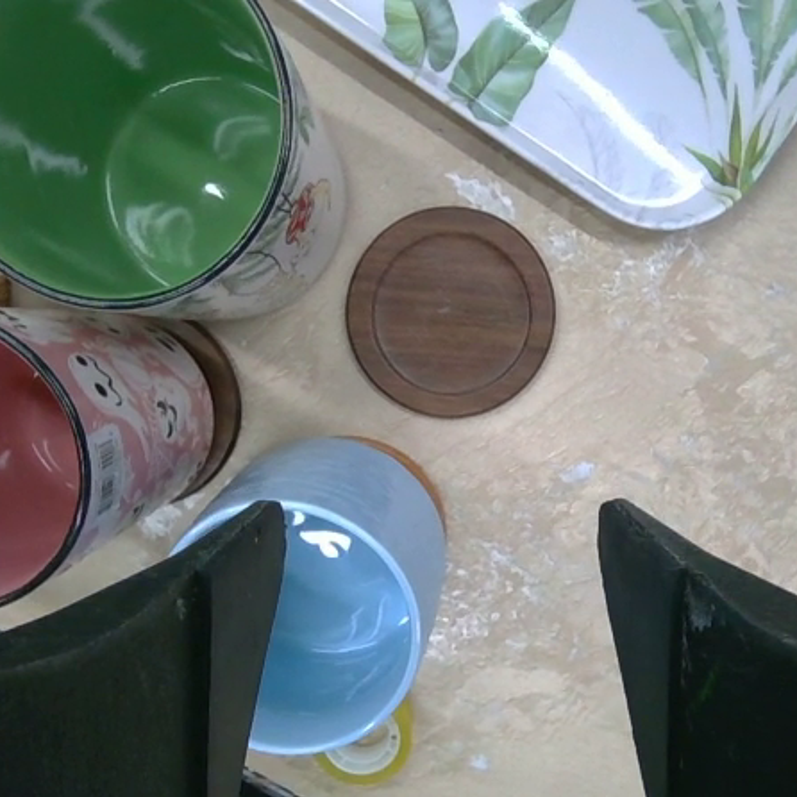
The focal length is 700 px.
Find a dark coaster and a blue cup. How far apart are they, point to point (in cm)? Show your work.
Dark coaster: pixel (453, 293), depth ≈ 30.2 cm
Blue cup: pixel (365, 567), depth ≈ 31.3 cm
Offset in the image plane ≈ 12.6 cm
Depth offset = 31.3 - 30.2 = 1.1 cm
Straight-line distance = √(offset in the image plane² + depth offset²) = √(12.6² + 1.1²) = 12.6 cm
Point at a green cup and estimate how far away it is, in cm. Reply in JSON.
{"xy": [131, 156], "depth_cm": 28.1}
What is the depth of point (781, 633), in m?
0.08
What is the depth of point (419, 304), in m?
0.30
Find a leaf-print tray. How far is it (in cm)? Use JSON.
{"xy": [654, 106], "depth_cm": 29.3}
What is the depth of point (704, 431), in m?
0.32
